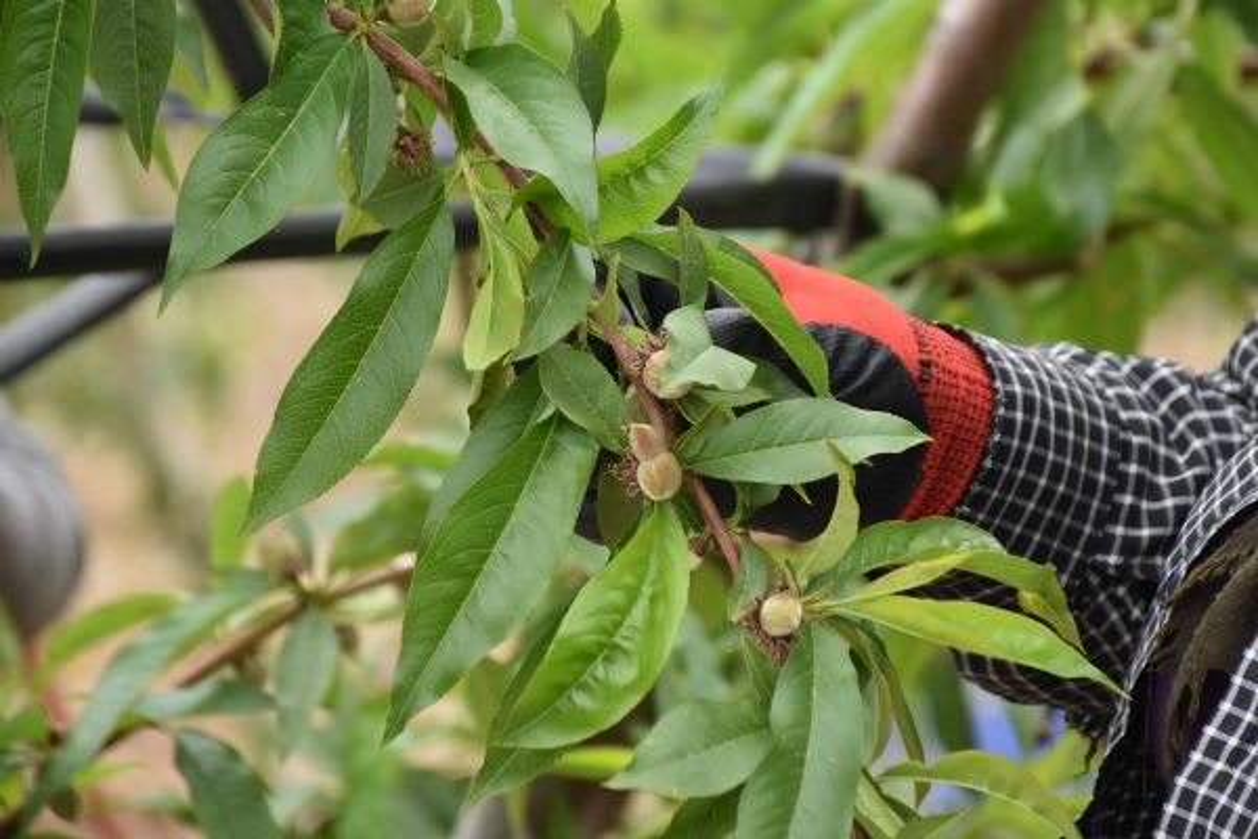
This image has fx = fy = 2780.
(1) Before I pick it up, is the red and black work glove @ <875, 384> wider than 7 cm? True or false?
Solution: True
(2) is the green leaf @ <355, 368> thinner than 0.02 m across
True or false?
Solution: False
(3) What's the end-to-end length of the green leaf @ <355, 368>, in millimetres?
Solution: Best guess, 121 mm.
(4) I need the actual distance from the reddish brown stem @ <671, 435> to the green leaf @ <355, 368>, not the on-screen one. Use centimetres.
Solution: They're about 11 cm apart.
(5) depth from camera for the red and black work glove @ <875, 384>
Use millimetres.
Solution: I'd estimate 1028 mm.
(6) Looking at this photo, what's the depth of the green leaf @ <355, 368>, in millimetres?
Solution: The depth is 904 mm.
